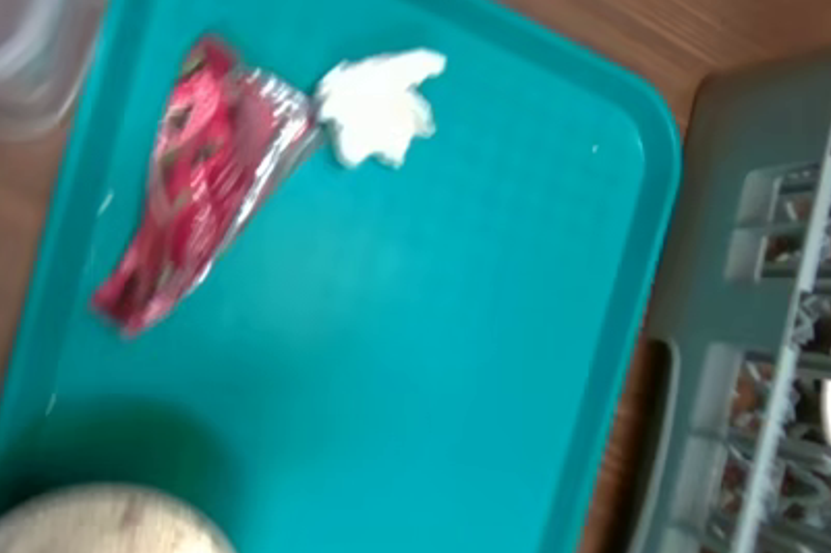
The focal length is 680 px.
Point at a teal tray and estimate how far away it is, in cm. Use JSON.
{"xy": [361, 398], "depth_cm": 35.7}
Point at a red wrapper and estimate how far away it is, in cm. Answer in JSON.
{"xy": [237, 121], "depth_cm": 30.1}
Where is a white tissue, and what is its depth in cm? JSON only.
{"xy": [376, 112], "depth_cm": 31.6}
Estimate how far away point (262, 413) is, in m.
0.339
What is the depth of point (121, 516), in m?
0.305
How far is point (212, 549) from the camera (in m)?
0.315
